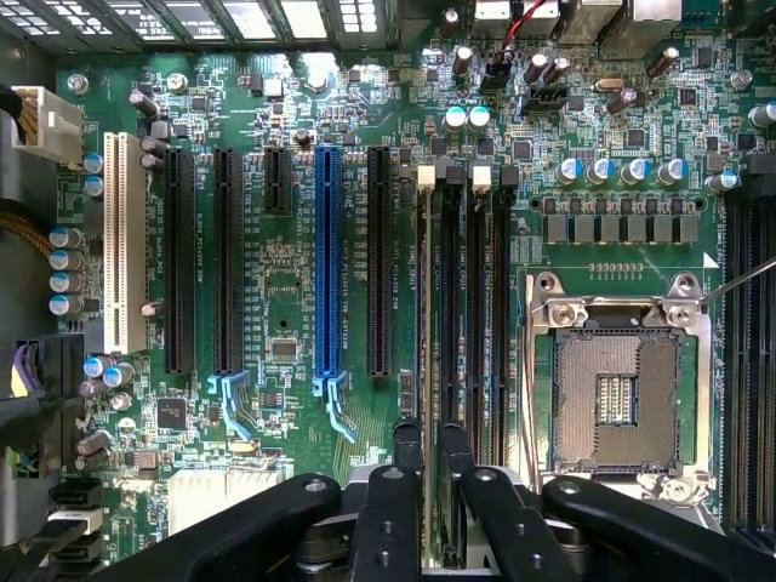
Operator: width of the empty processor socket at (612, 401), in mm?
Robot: Around 48 mm
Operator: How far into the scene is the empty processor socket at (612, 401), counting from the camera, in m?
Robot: Around 0.191 m
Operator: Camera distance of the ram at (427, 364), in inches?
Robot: Around 7.5 in
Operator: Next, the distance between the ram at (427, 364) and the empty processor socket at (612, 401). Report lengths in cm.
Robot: Around 7.7 cm
